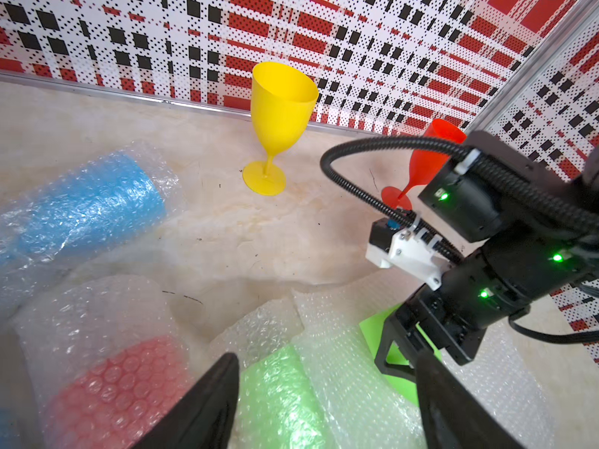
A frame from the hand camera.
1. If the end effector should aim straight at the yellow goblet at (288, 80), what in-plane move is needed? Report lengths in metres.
left: 0.052 m and up: 0.095 m
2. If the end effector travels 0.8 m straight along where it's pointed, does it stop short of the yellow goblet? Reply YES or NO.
NO
